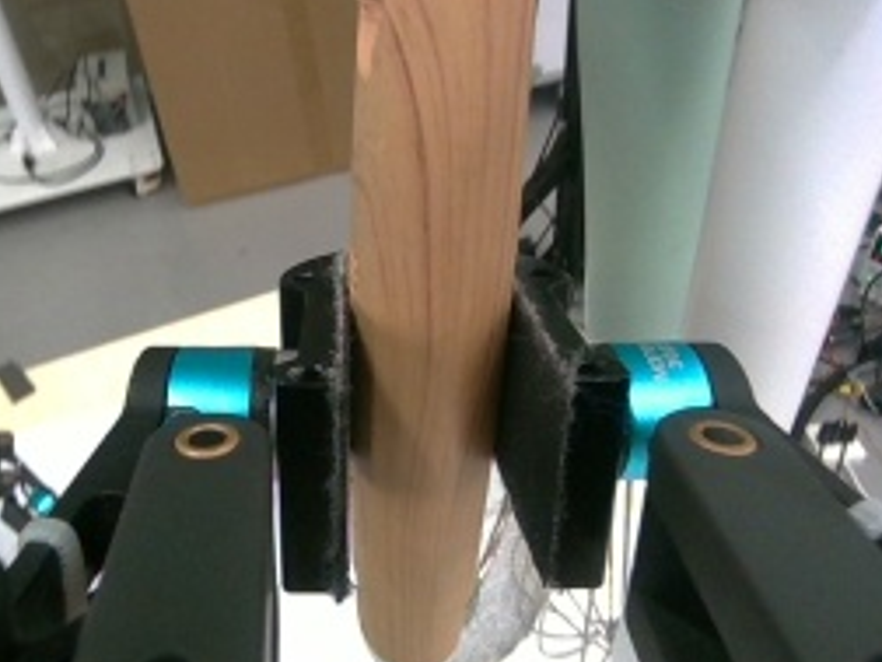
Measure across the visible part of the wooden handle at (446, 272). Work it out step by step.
Real span ≈ 1.8 cm
Edge pixels: (353, 266), (510, 277)
Apparent span = √((510 - 353)² + (277 - 266)²) = 157 px
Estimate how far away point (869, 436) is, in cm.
122.9
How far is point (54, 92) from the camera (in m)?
2.391
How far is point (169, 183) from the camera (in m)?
2.103
